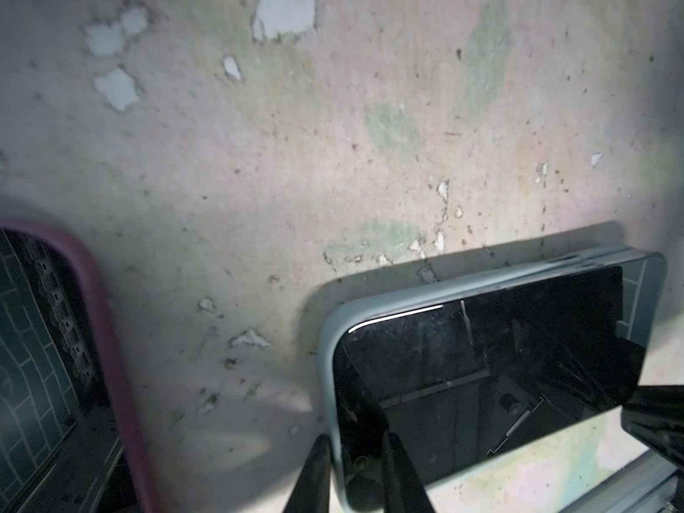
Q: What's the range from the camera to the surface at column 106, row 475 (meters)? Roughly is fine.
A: About 0.07 meters.
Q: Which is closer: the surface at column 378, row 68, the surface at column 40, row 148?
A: The surface at column 40, row 148.
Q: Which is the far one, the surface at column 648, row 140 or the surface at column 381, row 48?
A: The surface at column 648, row 140.
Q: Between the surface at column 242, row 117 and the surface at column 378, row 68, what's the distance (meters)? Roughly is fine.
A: About 0.04 meters.
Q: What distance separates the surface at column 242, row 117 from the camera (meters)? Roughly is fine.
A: About 0.08 meters.
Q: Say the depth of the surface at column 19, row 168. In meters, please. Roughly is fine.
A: About 0.06 meters.
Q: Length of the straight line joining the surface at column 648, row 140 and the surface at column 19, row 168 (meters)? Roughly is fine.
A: About 0.22 meters.
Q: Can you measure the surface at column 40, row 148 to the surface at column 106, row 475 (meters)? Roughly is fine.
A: About 0.07 meters.
